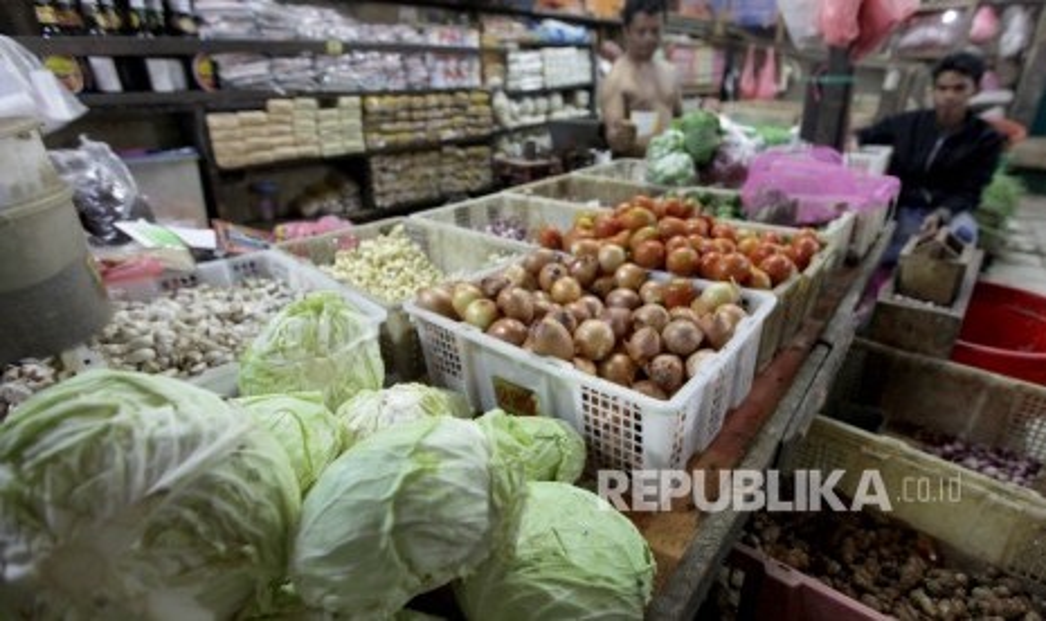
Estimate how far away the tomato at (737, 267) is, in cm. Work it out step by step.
Edge pixels: (736, 252), (736, 282)
Actual span ≈ 8.5 cm
Apparent span = 282 − 252 = 30 px
Focal length ≈ 560 px
Depth = focal length × actual span / apparent span = 560 × 8.5 / 30 = 158.7 cm
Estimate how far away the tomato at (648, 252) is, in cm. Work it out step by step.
Edge pixels: (632, 254), (665, 254)
Actual span ≈ 10.0 cm
Apparent span = 665 − 632 = 33 px
Depth = focal length × actual span / apparent span = 560 × 10.0 / 33 = 169.7 cm
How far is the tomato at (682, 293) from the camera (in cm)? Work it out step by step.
Edge pixels: (662, 293), (697, 293)
Actual span ≈ 9.5 cm
Apparent span = 697 − 662 = 35 px
Depth = focal length × actual span / apparent span = 560 × 9.5 / 35 = 152.0 cm
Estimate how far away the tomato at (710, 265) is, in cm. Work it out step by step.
Edge pixels: (712, 250), (712, 280)
Actual span ≈ 8.6 cm
Apparent span = 280 − 250 = 30 px
Depth = focal length × actual span / apparent span = 560 × 8.6 / 30 = 160.5 cm
